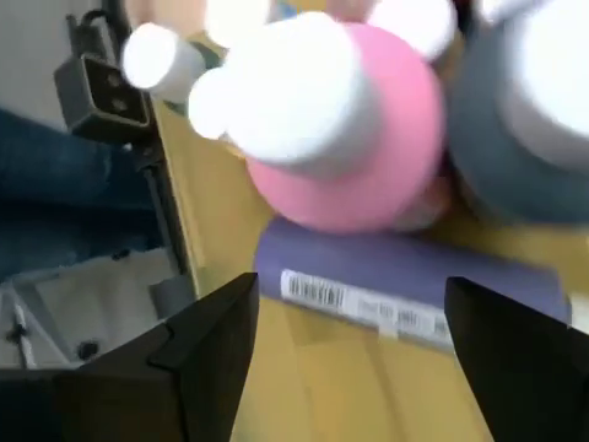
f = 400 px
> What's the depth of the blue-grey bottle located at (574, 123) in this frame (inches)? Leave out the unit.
2.6
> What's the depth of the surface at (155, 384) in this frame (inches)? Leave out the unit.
2.1
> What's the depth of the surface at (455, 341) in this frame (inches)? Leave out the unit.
3.8
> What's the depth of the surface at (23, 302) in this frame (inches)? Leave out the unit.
57.7
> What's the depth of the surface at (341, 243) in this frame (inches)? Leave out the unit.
7.3
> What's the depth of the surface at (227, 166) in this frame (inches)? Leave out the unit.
10.5
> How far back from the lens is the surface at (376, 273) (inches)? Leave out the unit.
6.8
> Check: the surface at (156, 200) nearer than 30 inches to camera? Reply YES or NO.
YES
